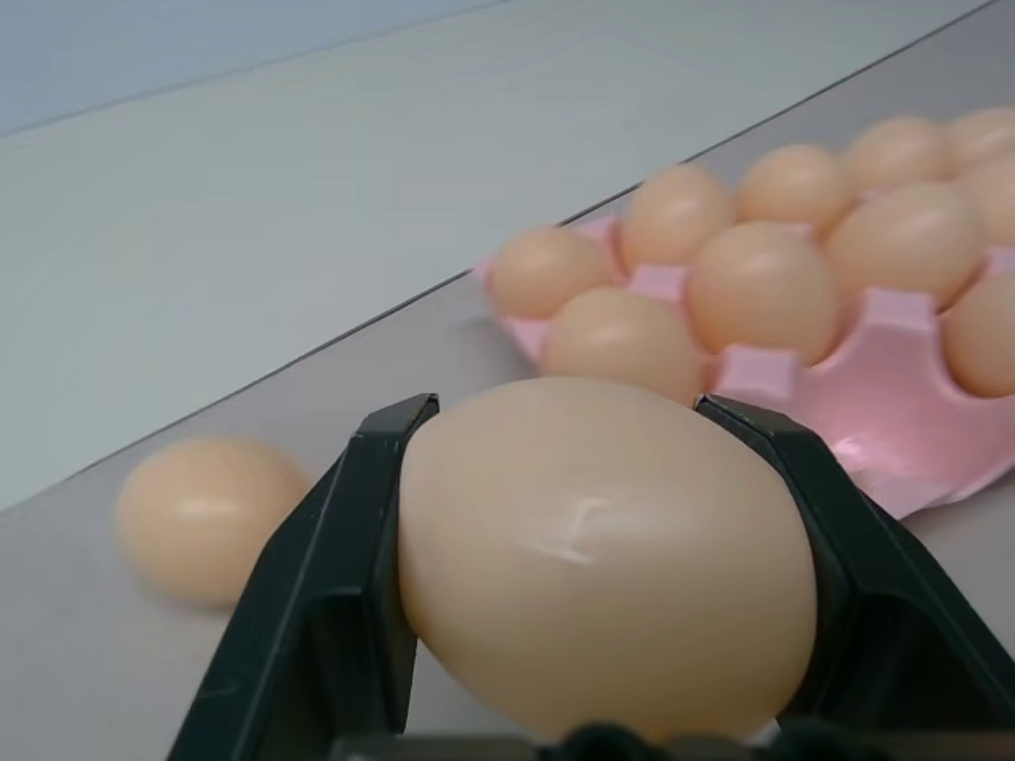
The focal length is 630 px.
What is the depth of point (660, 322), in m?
0.158
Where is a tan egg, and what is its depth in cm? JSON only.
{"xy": [202, 506], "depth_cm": 13.7}
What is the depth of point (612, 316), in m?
0.157
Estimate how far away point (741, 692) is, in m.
0.062
